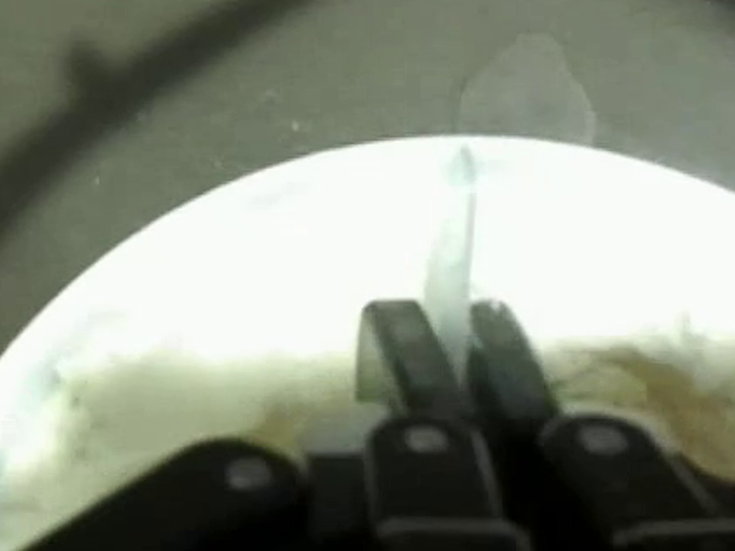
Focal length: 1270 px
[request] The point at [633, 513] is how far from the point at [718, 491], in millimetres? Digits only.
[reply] 20
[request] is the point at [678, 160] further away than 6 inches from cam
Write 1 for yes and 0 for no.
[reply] 1
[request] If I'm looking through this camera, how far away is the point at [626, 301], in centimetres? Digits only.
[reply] 18.0
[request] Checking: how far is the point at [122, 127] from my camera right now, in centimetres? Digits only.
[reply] 25.3
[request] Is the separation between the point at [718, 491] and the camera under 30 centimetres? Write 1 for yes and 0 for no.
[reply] 1
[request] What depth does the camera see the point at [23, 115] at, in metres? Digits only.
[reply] 0.256
